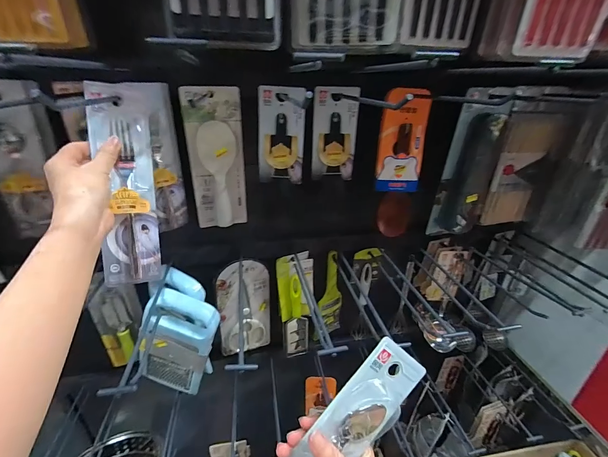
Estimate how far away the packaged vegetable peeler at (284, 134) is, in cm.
50.8
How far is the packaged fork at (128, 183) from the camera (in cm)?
37.9
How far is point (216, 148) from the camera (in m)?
0.537
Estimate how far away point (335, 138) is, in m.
0.522
